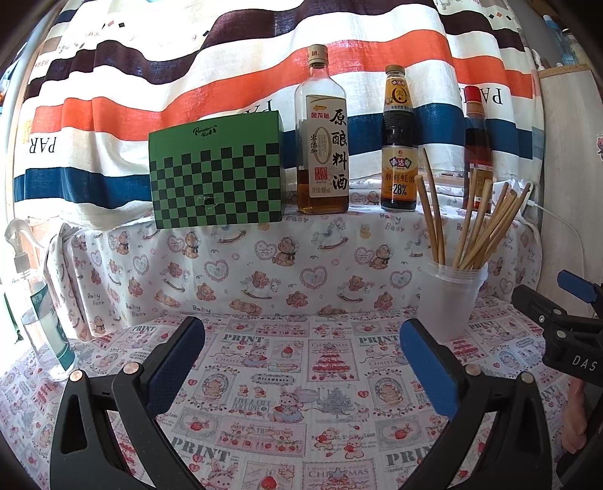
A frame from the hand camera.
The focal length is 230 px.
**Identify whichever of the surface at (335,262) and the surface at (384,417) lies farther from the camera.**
surface at (335,262)

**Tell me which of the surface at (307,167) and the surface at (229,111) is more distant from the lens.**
surface at (229,111)

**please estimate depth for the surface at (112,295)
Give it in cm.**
31.8

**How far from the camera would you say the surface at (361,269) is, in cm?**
31.6

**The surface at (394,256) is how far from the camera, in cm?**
30.9

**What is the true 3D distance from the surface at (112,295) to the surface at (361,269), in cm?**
43.6

